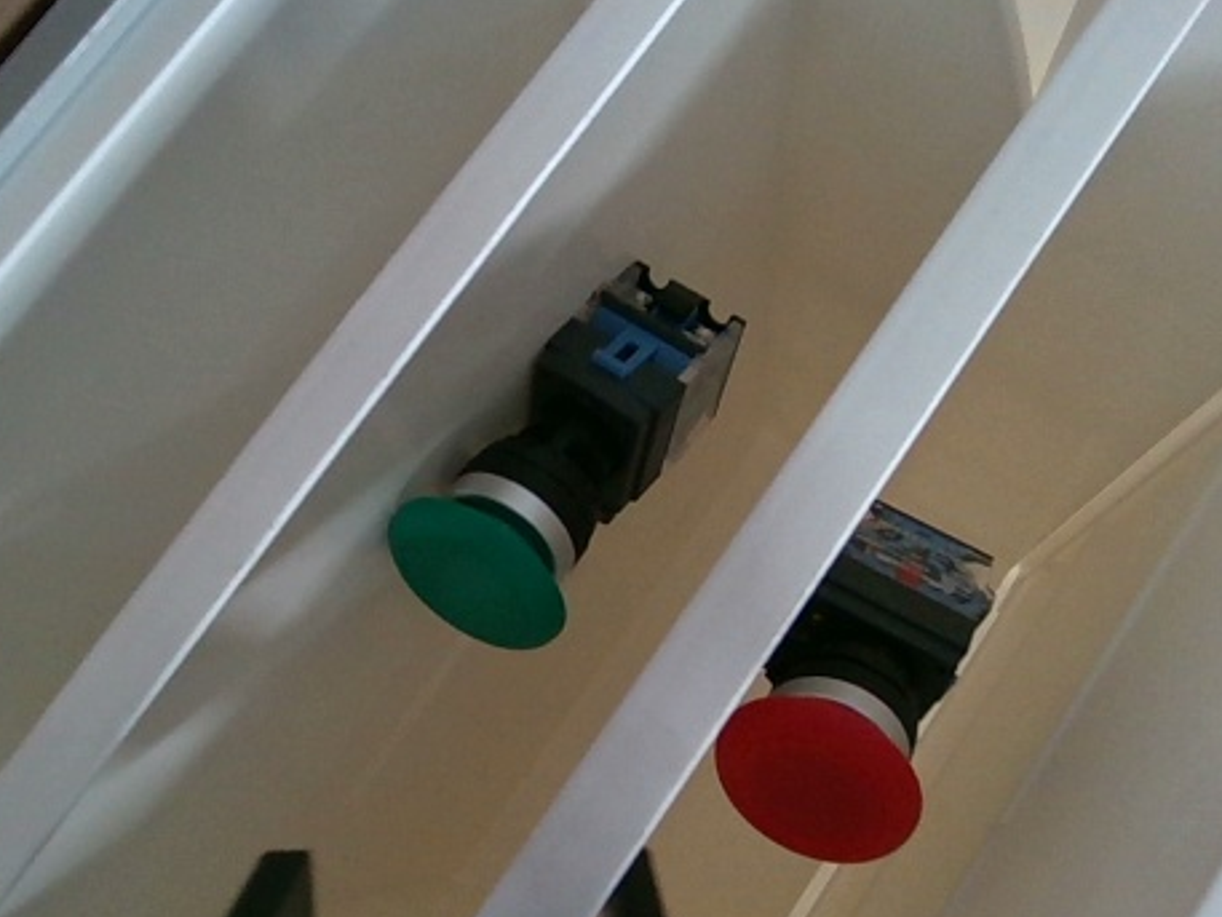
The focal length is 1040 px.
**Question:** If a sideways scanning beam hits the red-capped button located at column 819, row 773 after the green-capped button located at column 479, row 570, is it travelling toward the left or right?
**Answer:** right

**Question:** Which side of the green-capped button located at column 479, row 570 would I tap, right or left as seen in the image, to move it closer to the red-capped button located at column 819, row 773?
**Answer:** left

